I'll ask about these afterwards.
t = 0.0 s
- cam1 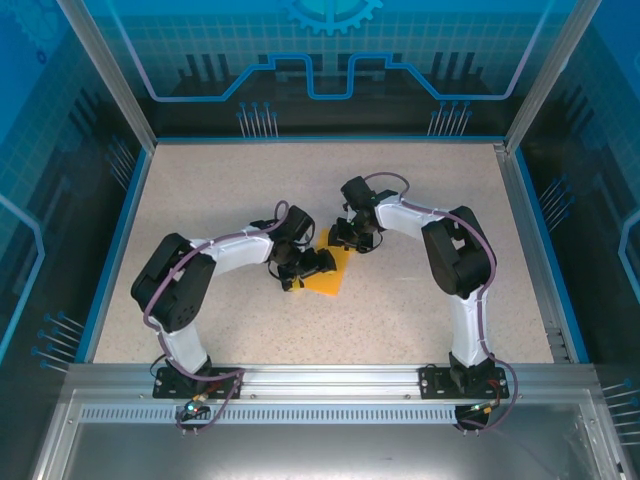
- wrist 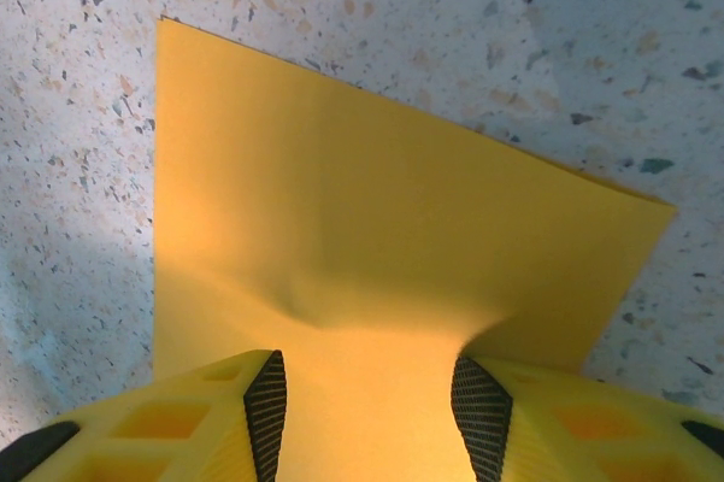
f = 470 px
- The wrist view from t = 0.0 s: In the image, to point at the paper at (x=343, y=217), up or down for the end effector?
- up
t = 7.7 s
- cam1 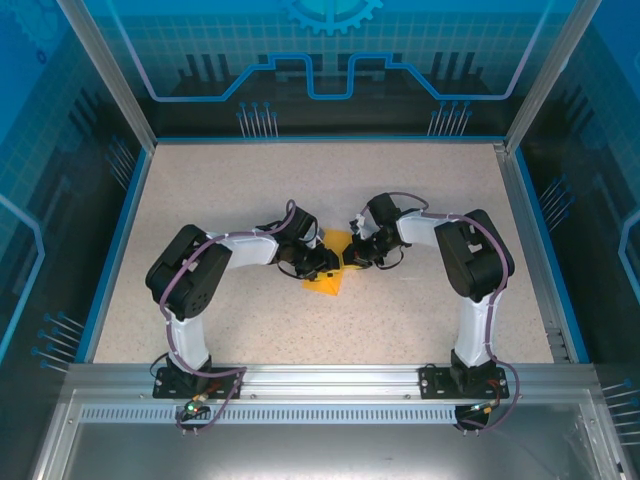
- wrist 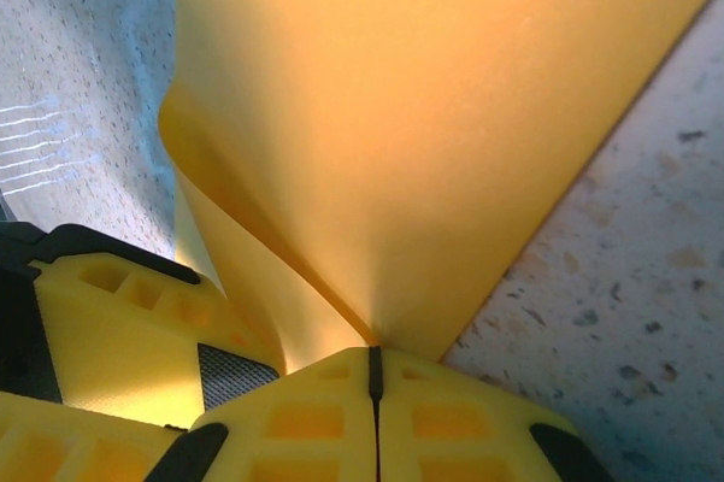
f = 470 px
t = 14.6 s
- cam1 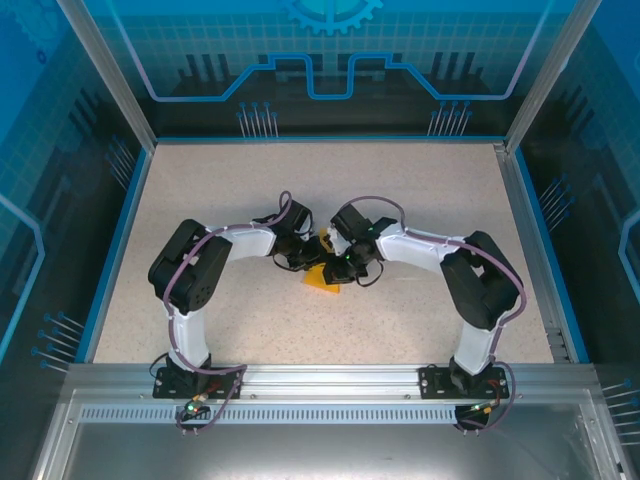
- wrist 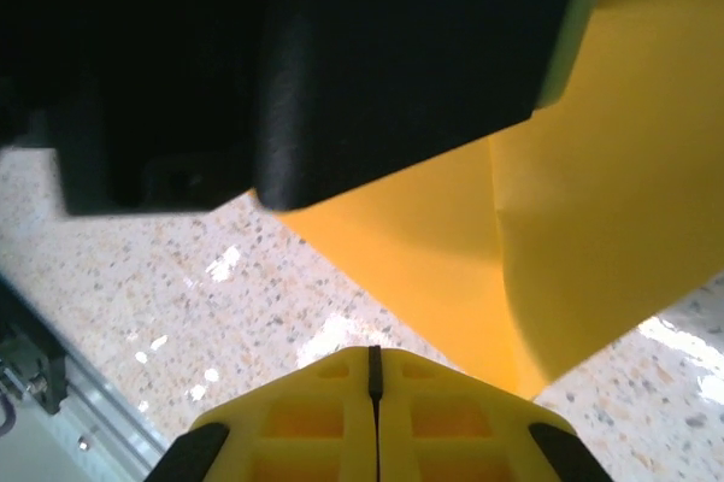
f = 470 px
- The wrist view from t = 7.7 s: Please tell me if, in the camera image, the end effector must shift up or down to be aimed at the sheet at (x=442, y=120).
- up
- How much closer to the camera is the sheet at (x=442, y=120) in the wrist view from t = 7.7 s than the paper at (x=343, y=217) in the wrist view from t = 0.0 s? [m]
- 0.02 m
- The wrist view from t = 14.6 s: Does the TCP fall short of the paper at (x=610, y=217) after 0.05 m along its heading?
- no
